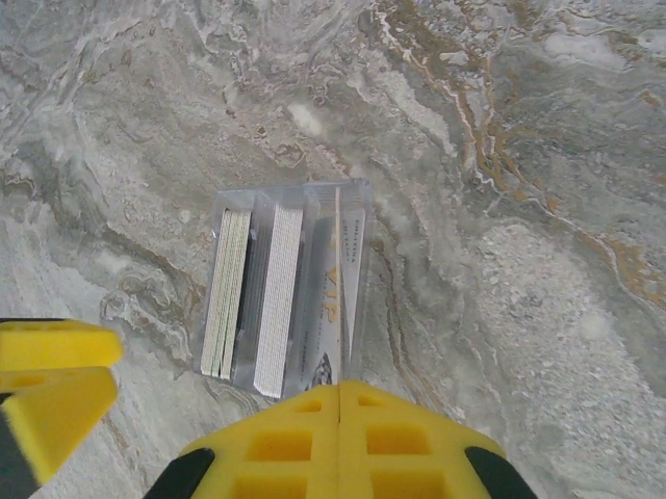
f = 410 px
### closest to cam between the point at (223, 153) and the point at (548, 326)?
the point at (548, 326)

### closest to cam between the point at (66, 74) and the point at (615, 155)?
the point at (615, 155)

### Give me the direct distance from the point at (467, 213) to the point at (37, 337). Say it as you would aloud.
twenty-three centimetres

